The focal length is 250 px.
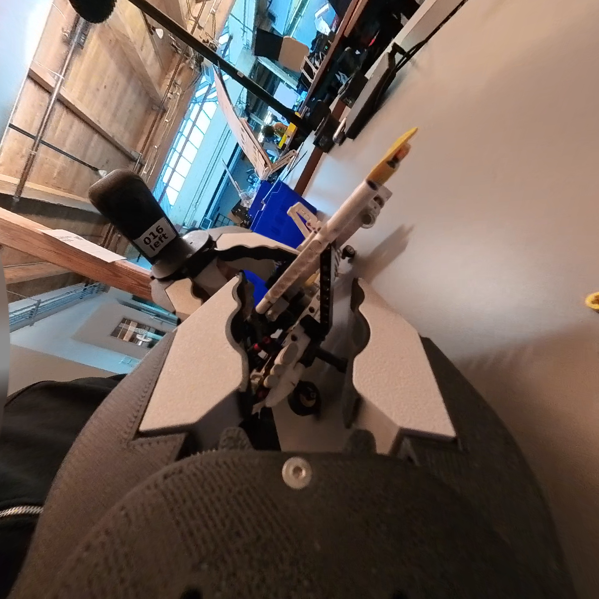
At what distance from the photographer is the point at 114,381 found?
0.390 metres

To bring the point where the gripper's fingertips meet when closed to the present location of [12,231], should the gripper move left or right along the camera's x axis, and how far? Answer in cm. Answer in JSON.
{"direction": "left", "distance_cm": 178.3}

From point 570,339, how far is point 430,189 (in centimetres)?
16.9

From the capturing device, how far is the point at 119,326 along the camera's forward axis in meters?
4.521

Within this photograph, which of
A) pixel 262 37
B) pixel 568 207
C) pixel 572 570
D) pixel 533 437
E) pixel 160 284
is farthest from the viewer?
pixel 262 37

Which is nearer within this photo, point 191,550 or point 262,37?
point 191,550

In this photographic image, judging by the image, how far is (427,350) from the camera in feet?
0.276

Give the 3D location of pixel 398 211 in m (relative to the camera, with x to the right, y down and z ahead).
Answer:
(0.102, -0.090, 0.258)

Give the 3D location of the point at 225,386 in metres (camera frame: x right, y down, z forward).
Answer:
(-0.021, 0.025, 0.071)

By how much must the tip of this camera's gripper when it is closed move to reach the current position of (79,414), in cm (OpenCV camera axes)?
(-28.8, 16.4, 17.6)

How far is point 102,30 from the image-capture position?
10.904ft

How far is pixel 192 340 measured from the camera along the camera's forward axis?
0.286ft

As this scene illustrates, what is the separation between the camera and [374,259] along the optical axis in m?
0.259

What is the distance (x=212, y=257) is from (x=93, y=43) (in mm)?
5181

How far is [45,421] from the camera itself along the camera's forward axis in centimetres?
30.8

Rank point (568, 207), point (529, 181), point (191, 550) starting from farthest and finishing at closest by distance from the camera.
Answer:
point (529, 181) → point (568, 207) → point (191, 550)

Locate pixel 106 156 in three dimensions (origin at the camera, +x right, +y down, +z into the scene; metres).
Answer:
(-3.472, -2.575, 4.514)

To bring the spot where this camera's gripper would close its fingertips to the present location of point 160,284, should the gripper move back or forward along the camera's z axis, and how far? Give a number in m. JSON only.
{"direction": "forward", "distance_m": 0.097}

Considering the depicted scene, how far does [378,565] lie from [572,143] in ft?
0.670

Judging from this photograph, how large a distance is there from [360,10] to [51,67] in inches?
139.45

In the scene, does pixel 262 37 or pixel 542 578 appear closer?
pixel 542 578

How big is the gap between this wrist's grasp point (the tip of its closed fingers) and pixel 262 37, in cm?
301.7

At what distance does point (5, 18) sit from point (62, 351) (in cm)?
354.0

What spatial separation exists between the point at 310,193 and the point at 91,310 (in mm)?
5574

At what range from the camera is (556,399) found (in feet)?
0.323

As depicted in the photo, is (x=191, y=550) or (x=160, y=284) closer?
(x=191, y=550)

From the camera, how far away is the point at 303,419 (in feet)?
0.828
